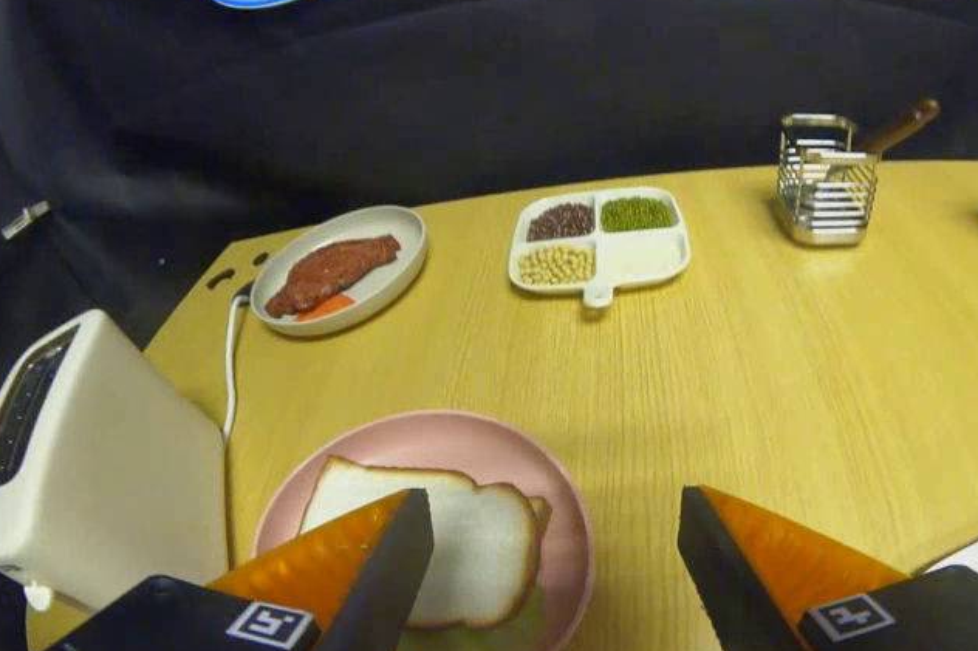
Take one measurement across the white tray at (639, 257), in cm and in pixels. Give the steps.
Real size ≈ 15.8 cm
Opposite edges: (508, 259), (687, 239)
Apparent size = √((687 − 508)² + (259 − 239)²) = 180 px
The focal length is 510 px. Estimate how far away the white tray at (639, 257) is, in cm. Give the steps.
Depth = focal length × real size / apparent size = 510 × 15.8 / 180 = 44.8 cm
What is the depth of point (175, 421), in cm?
26.0
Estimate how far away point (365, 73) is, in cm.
50.9
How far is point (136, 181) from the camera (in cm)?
60.2
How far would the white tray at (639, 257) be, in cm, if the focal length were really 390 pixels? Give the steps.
Depth = focal length × real size / apparent size = 390 × 15.8 / 180 = 34.2 cm
